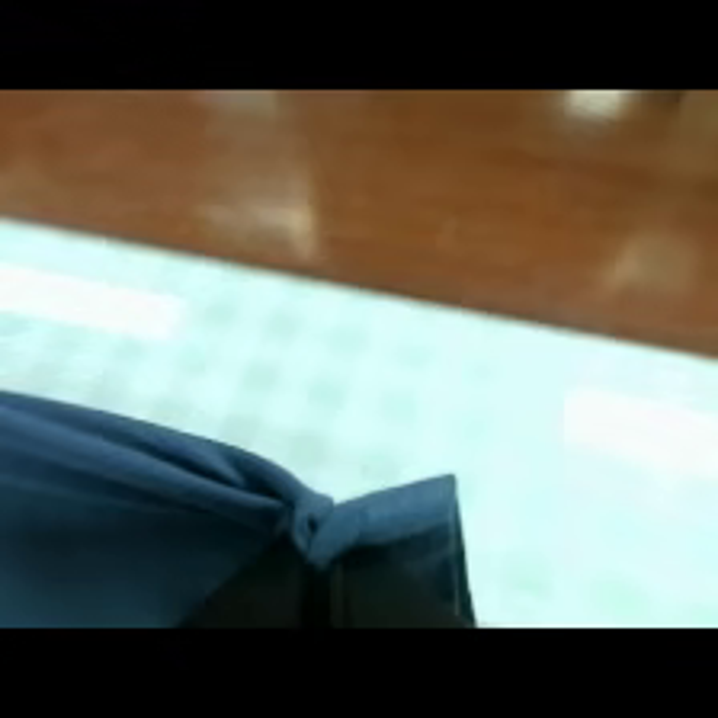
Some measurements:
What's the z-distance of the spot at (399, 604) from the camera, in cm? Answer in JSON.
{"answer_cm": 14.0}

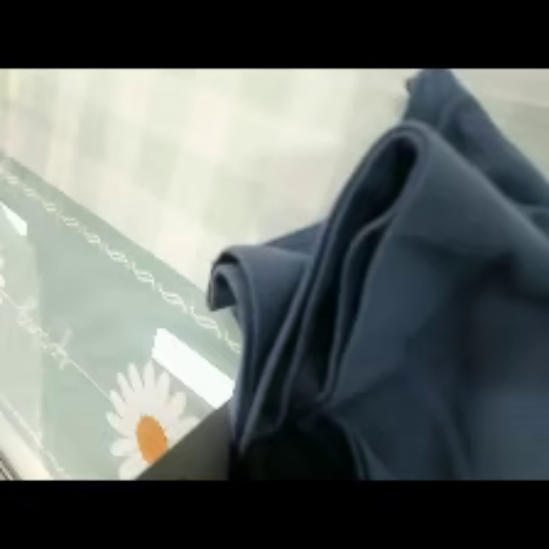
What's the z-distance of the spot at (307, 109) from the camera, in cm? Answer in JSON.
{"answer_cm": 31.7}

